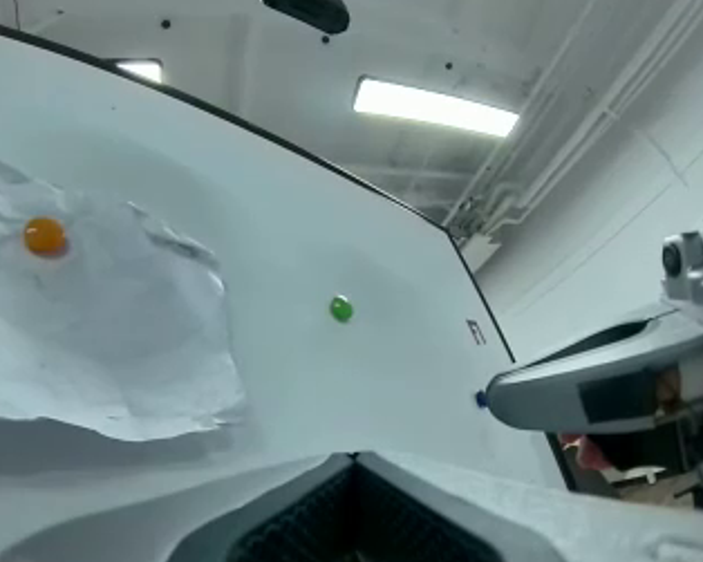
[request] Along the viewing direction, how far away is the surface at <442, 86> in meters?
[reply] ~2.72 m
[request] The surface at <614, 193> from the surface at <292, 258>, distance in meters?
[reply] ~3.49 m
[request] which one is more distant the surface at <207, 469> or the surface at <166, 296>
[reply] the surface at <166, 296>
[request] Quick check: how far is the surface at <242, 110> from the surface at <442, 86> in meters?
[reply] ~1.74 m
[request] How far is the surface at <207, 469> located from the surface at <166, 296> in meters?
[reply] ~0.13 m
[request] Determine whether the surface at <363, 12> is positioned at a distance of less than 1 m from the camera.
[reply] no
